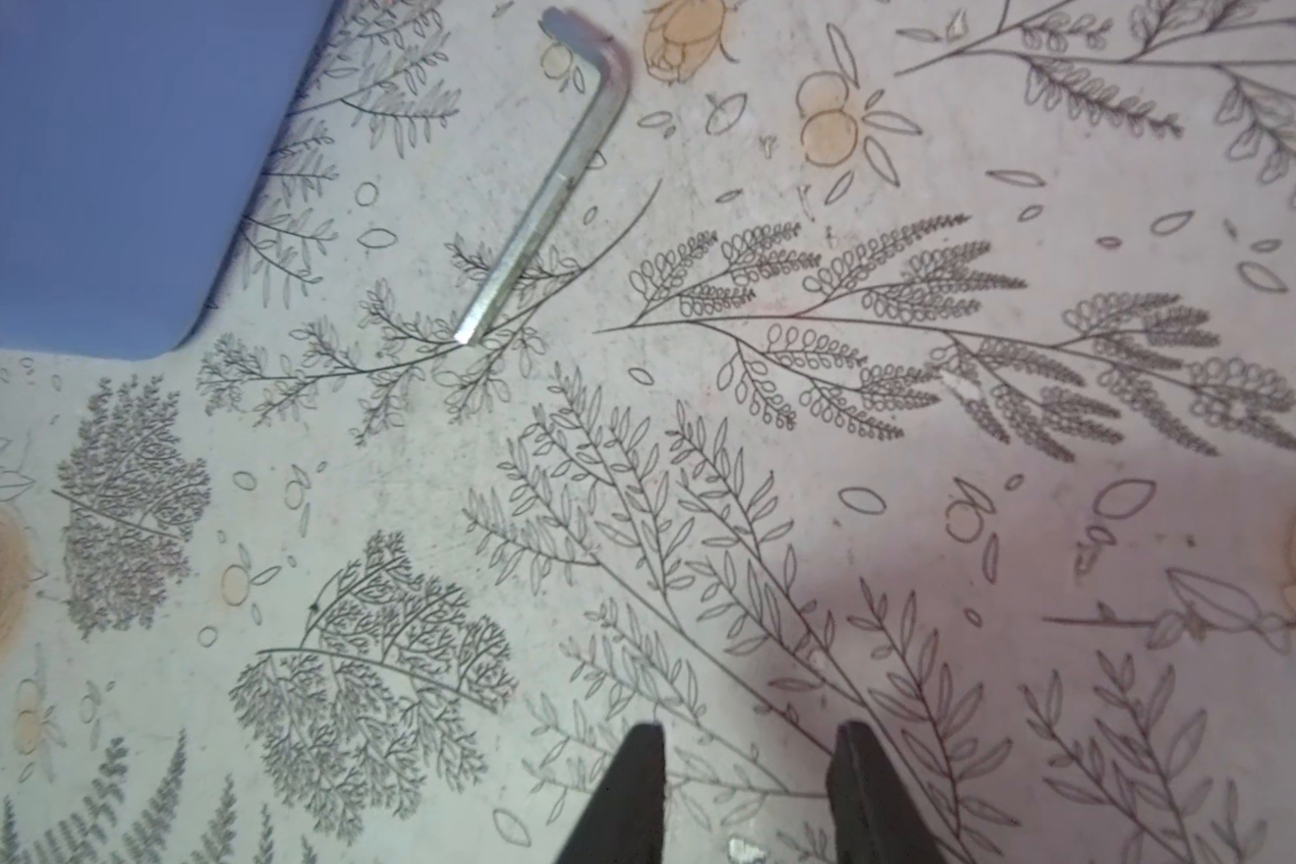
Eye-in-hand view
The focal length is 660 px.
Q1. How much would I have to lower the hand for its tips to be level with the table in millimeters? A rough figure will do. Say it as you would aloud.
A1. Twenty millimetres

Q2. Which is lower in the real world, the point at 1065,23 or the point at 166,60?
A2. The point at 1065,23

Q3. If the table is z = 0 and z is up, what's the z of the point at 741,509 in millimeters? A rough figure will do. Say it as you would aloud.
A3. Zero millimetres

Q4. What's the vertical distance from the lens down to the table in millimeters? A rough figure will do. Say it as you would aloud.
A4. One hundred fourteen millimetres

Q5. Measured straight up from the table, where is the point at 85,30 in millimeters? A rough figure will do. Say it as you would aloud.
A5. Forty-four millimetres

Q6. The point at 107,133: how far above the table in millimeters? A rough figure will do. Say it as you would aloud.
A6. Thirty-five millimetres

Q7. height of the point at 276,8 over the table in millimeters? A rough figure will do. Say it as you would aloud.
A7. Sixteen millimetres

